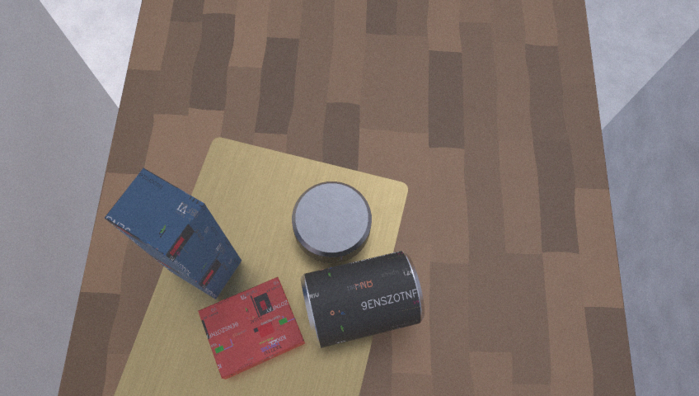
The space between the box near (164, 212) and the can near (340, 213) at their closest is 6.2 centimetres.
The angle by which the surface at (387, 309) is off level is 35 degrees.
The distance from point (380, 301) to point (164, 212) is 21.3 centimetres.
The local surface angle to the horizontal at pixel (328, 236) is 0 degrees.
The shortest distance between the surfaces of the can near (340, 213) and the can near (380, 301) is 1.2 centimetres.
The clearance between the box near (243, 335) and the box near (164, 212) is 0.9 centimetres.
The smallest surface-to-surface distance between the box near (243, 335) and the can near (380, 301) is 1.0 centimetres.
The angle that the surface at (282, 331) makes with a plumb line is 90 degrees.
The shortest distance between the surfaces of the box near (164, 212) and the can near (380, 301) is 7.3 centimetres.
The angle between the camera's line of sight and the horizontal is 69 degrees.
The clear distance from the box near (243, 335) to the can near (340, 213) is 4.0 centimetres.
